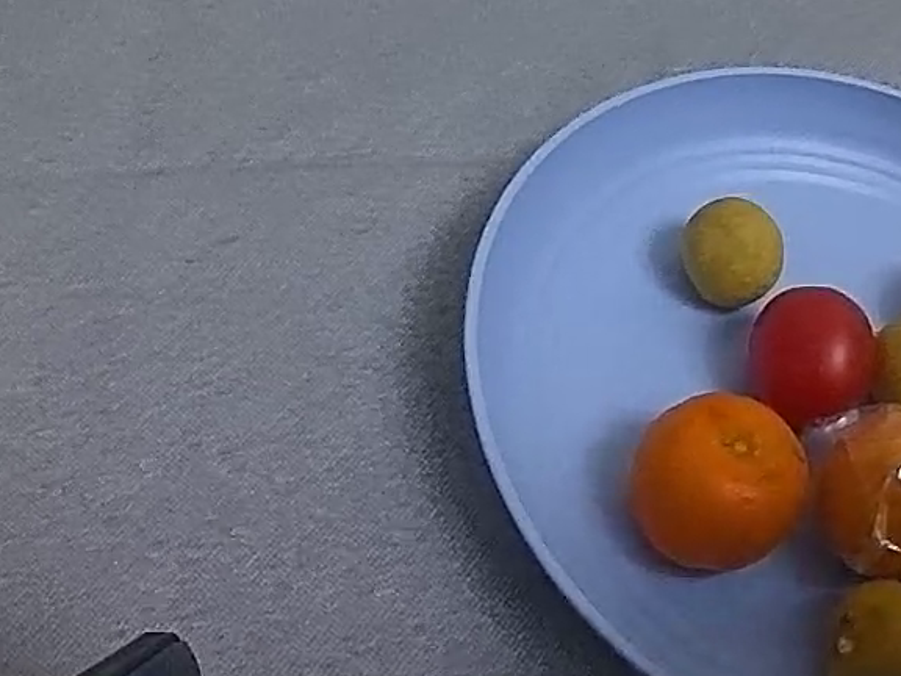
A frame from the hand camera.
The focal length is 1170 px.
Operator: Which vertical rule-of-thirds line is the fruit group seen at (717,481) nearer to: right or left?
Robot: right
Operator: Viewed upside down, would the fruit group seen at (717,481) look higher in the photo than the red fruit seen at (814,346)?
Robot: yes
